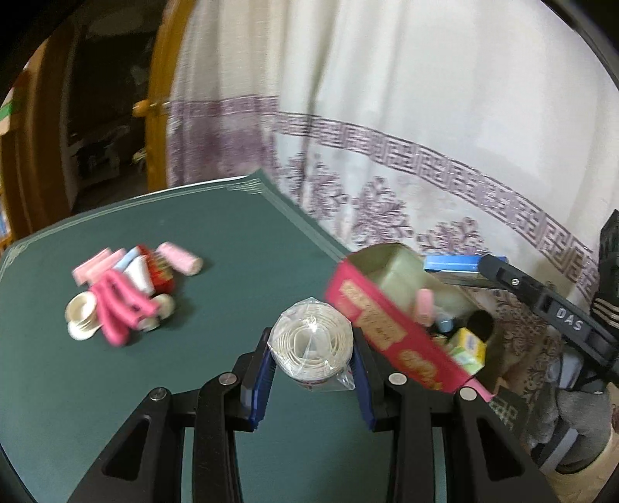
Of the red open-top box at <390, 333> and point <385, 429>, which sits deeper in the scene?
As for the red open-top box at <390, 333> and point <385, 429>, the farther away is the red open-top box at <390, 333>.
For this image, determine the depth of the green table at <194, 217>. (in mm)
From where the picture was taken, the green table at <194, 217> is about 413 millimeters away.
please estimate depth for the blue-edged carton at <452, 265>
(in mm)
The distance from the camera to the blue-edged carton at <452, 265> is 183 millimeters.
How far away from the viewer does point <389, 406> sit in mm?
The z-distance from the camera to point <389, 406> is 67 millimeters.
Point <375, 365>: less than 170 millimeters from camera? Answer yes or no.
yes
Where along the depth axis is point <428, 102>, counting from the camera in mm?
The distance between the camera and point <428, 102> comes out to 240 millimeters.
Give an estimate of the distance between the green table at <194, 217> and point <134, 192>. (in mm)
The segment joining the green table at <194, 217> and point <134, 192> has a length of 2483 millimeters.
